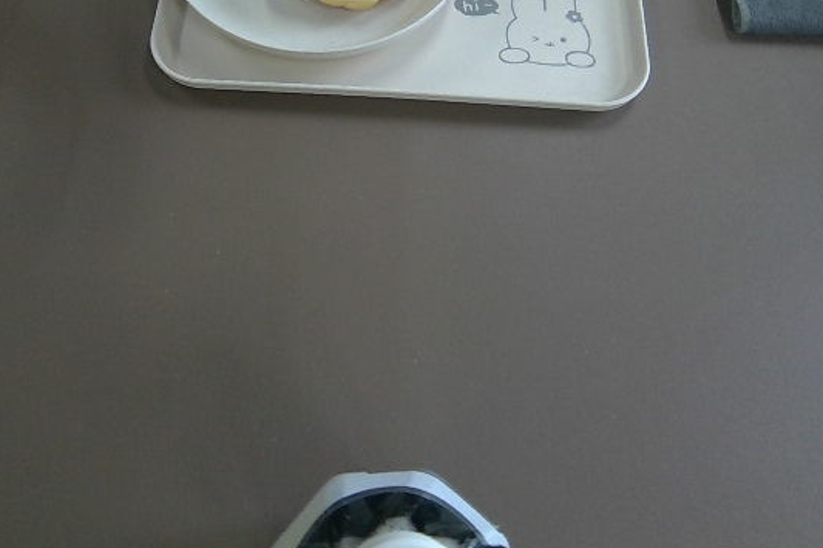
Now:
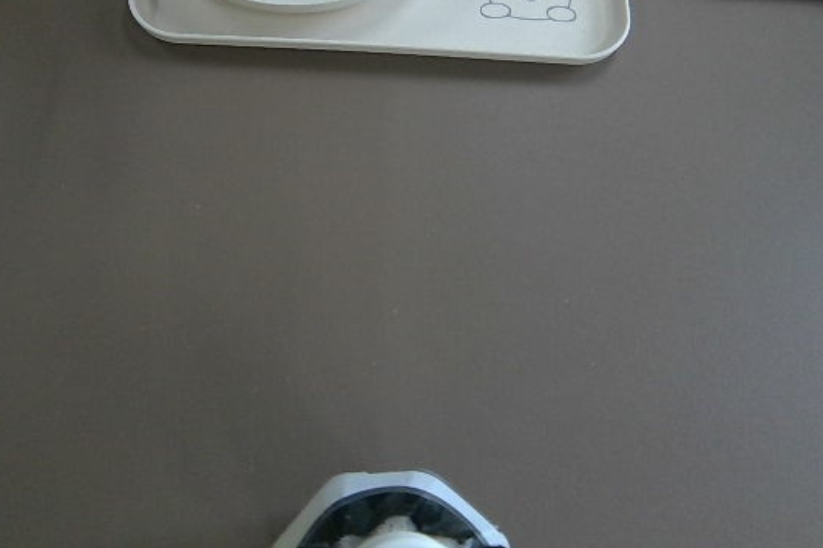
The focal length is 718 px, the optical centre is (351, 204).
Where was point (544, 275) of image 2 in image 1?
[564, 325]
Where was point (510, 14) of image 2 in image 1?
[529, 59]
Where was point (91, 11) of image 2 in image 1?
[114, 55]
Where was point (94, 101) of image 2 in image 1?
[116, 145]
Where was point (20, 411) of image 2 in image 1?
[40, 459]
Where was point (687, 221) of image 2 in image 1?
[709, 271]
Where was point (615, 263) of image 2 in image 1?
[636, 313]
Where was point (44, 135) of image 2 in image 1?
[65, 179]
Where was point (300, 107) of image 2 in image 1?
[319, 152]
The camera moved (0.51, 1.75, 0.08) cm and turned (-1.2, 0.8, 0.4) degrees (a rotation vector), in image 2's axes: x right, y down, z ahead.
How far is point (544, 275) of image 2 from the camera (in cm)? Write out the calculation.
In image 1: (564, 325)
Lens distortion: small
With the camera's turn undone = (564, 325) rotated by (1.2, -0.8, -0.4) degrees = (553, 308)
Disparity in y = 308 - 275 = 33 px
Pixels from centre = 308 - 204 = 104 px
Depth = (focal length * move down - pixels from centre * move ahead) / disparity = (718 * 1.75 - 104 * 0.08) / 33 = (1256.5 - 8.32) / 33 = 1248.18 / 33 = 37.8 cm
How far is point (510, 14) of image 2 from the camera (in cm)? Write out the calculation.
In image 1: (529, 59)
Lens distortion: small
With the camera's turn undone = (529, 59) rotated by (1.2, -0.8, -0.4) degrees = (518, 43)
Disparity in y = 43 - 14 = 29 px
Pixels from centre = 43 - 204 = -161 px
Depth = (focal length * move down - pixels from centre * move ahead) / disparity = (718 * 1.75 - (-161) * 0.08) / 29 = (1256.5 - (-12.88)) / 29 = 1269.38 / 29 = 43.8 cm
